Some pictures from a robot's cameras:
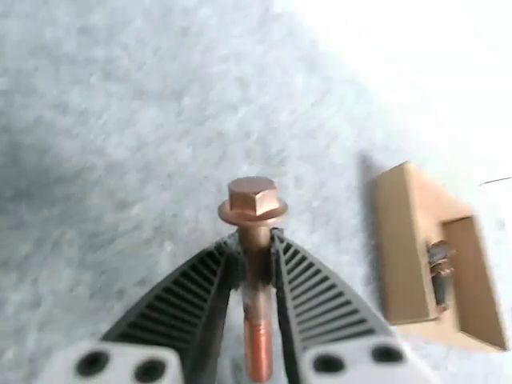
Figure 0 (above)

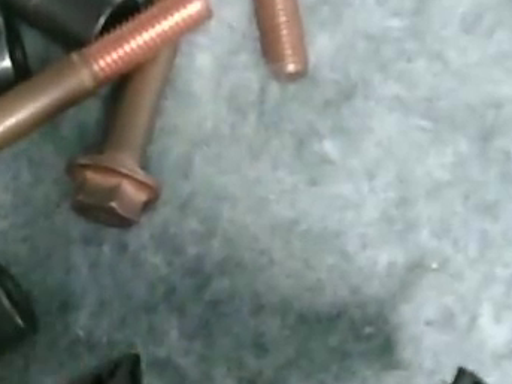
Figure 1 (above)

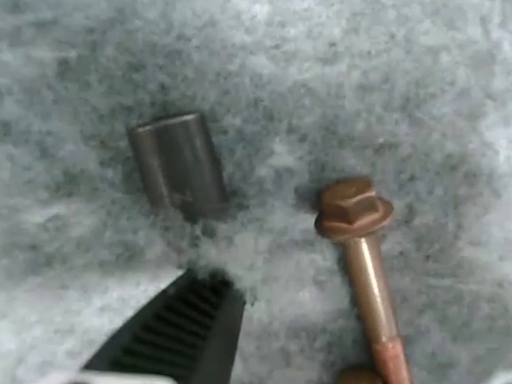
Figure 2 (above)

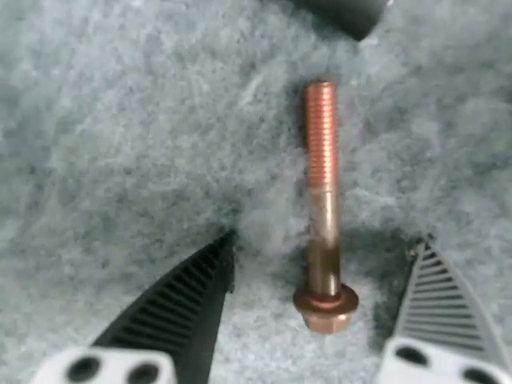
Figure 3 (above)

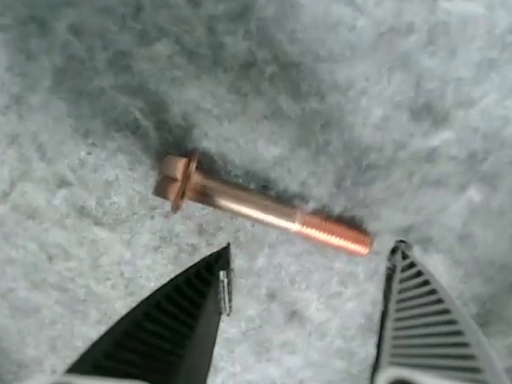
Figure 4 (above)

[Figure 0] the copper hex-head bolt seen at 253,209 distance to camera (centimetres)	11.6
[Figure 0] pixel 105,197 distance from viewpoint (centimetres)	18.4
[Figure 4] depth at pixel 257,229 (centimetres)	14.4
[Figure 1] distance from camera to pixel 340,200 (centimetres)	14.6
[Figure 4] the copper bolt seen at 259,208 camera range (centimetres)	13.6
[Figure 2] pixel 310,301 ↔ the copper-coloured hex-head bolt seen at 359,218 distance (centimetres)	3.1
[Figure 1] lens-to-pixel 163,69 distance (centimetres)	14.8
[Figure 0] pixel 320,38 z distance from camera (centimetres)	41.1
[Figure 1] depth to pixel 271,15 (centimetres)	15.1
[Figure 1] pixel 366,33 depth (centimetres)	15.6
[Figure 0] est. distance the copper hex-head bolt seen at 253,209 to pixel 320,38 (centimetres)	35.3
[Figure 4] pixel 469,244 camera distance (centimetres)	15.2
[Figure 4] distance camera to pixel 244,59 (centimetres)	12.5
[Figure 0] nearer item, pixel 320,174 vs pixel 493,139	pixel 320,174
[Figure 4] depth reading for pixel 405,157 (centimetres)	13.9
